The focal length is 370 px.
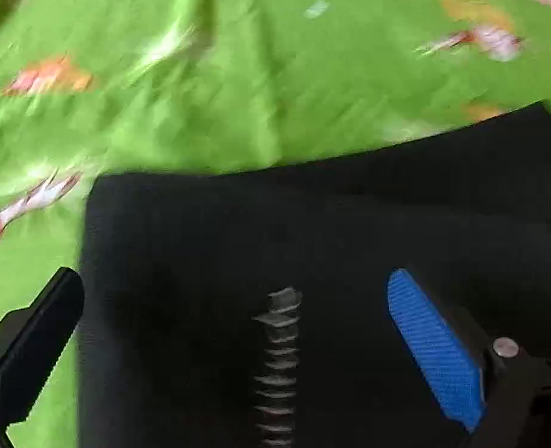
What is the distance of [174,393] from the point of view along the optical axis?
0.368 feet

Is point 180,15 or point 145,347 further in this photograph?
point 180,15

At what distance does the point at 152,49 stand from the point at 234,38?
0.180ft

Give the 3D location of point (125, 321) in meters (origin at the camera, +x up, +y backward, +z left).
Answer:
(-0.035, -0.117, 0.050)

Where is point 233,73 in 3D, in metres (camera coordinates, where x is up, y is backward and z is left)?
(0.090, -0.210, 0.024)

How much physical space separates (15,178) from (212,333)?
136mm

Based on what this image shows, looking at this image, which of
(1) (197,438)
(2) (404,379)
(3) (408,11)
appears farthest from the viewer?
(3) (408,11)

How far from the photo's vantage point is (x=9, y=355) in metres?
0.063

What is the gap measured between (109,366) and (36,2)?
0.286 meters

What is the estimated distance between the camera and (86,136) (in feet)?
0.585

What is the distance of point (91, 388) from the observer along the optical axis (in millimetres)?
110

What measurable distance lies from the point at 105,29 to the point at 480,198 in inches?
10.26

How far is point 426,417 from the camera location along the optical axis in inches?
4.89

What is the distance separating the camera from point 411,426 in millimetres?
122

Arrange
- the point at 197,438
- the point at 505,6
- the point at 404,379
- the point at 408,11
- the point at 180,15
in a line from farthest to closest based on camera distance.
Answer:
1. the point at 505,6
2. the point at 408,11
3. the point at 180,15
4. the point at 404,379
5. the point at 197,438

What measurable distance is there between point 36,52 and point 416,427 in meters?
0.302

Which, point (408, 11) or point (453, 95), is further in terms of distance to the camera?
point (408, 11)

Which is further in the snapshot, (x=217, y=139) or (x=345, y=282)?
(x=217, y=139)

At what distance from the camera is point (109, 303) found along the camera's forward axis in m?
0.119

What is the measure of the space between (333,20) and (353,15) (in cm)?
2.2

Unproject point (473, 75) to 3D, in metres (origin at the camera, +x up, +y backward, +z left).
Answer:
(0.112, -0.254, -0.165)

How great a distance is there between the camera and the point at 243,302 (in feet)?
0.414

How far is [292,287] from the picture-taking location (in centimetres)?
13.0
